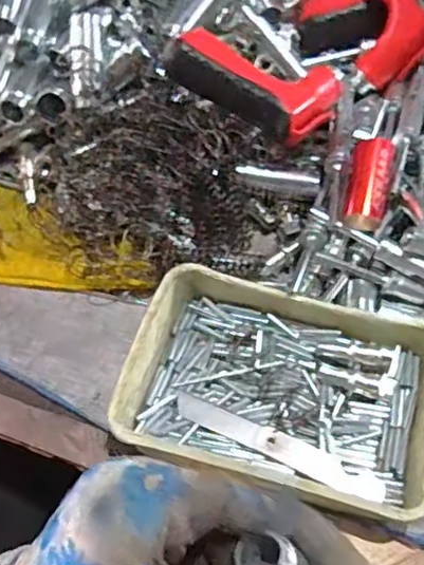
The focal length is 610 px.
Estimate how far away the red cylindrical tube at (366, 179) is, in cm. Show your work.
Endpoints: (377, 137), (361, 231)
Actual size ≈ 7.0 cm
Apparent size = √((377 - 361)² + (231 - 137)²) = 95 px
Depth = focal length · actual size / apparent size = 610 · 7.0 / 95 = 44.9 cm
